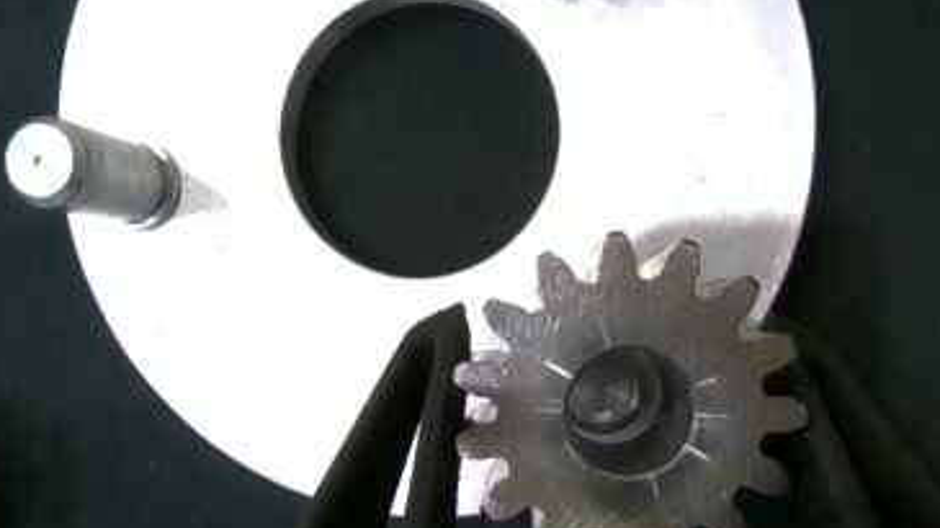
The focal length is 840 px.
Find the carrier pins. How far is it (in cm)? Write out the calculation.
Position in the image: (78, 168)
Edges: (5, 153), (179, 191)
Apparent span = sqrt((179 - 5)^2 + (191 - 153)^2) = 178 px
Actual span: about 2.8 cm
Distance from the camera = focal length * actual span / apparent span = 840 * 2.8 / 178 = 13.2 cm
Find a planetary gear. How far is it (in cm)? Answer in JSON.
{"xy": [624, 408], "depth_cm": 10.0}
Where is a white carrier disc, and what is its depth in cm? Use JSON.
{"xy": [181, 346], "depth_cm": 15.5}
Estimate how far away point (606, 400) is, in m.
0.10
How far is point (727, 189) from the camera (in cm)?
14.2
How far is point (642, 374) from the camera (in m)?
0.10
